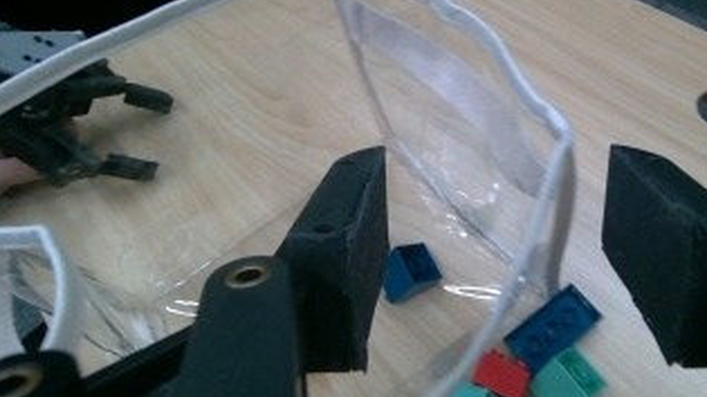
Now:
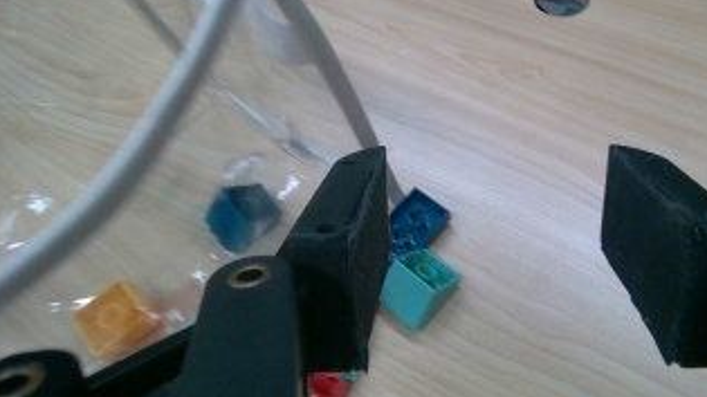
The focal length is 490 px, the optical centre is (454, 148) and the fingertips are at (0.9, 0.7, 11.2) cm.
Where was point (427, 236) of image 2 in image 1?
[574, 333]
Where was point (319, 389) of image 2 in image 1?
out of view
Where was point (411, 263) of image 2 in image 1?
[567, 362]
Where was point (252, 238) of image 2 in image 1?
[413, 296]
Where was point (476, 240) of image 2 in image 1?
[621, 347]
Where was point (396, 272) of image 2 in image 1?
[554, 371]
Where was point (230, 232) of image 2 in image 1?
[400, 290]
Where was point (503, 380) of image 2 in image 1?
out of view
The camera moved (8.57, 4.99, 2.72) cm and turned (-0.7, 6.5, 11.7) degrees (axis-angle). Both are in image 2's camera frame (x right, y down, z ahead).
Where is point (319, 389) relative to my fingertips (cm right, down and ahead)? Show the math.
In image 1: out of view, so can't triangulate
Depth ≈ 26.1 cm
Right of the camera ≈ -7.3 cm
Down from the camera ≈ 13.0 cm
From the fingertips = (right, down, depth) − fingertips = (-7.3, 13.0, 26.1) − (0.9, 0.7, 11.2) = (-8.2, 12.3, 14.9) cm
Would the fingertips close on that exact spot? no
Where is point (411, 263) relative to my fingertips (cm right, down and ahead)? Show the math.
In image 1: (567, 362)
Lens distortion: small
Without the rotation = (567, 362) rotated by (0.7, -6.5, -11.7) degrees = (549, 329)
Disparity in x = 549 − 411 = 138 px
Pixels from centre = 549 − 454 = 95 px
Depth = (focal length × move right − pixels from centre × move ahead) / disparity = (490 × 8.57 − 95 × 2.72) / 138 = (4199.3 − 258.4) / 138 = 3940.9 / 138 = 28.6 cm
Right of the camera = (x − centre x) × depth / focal length = (411 − 454) × 28.6 / 490 = -2.5 cm
Down from the camera = (y − centre y) × depth / focal length = (263 − 148) × 28.6 / 490 = 6.7 cm
From the fingertips = (right, down, depth) − fingertips = (-2.5, 6.7, 28.6) − (0.9, 0.7, 11.2) = (-3.4, 6.0, 17.4) cm
Would the fingertips close on that exact spot? no
